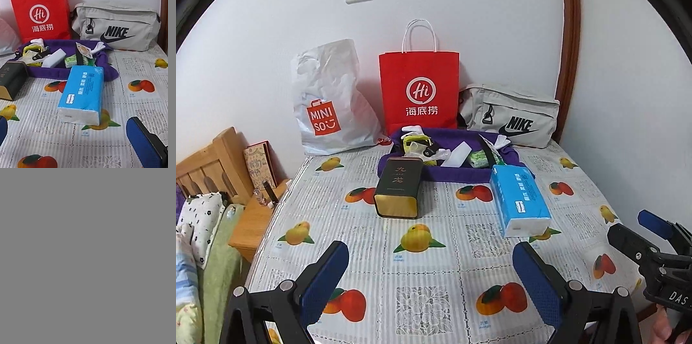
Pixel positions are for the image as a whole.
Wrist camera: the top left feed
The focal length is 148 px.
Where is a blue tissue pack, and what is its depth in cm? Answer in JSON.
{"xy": [82, 95], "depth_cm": 31.6}
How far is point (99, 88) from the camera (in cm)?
33.1
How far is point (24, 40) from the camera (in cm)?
65.9
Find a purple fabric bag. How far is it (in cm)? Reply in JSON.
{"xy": [107, 66], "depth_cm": 43.4}
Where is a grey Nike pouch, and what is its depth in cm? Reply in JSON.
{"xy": [117, 25], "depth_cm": 51.8}
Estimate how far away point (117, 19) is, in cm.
51.5
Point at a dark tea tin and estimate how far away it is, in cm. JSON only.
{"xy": [8, 80], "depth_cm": 38.9}
